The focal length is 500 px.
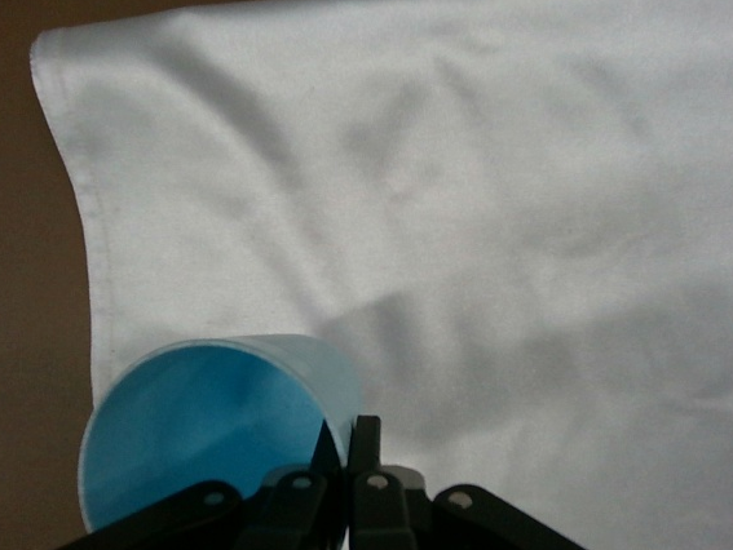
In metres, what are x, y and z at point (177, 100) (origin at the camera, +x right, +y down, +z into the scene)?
(-0.095, -0.088, 0.253)

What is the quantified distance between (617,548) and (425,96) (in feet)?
0.796

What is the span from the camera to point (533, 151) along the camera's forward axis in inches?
9.80

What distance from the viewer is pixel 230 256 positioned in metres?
0.257

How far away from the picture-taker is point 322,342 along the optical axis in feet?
0.765

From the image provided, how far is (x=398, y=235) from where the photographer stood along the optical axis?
25.2 cm

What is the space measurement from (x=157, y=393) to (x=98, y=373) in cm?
11.8

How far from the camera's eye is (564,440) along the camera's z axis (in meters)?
0.244

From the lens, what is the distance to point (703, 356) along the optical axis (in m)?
0.241

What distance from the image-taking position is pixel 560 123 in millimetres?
248

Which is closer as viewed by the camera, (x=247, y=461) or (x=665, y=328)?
(x=247, y=461)

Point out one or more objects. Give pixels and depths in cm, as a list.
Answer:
- blue cup [204, 426]: 18.8 cm

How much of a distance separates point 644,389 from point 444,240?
0.405ft

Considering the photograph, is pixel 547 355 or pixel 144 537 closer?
pixel 144 537

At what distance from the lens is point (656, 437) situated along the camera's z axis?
24.1 cm

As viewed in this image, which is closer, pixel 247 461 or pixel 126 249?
pixel 247 461

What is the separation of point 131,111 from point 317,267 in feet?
0.400

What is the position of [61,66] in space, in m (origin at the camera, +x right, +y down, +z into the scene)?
(-0.148, -0.102, 0.246)
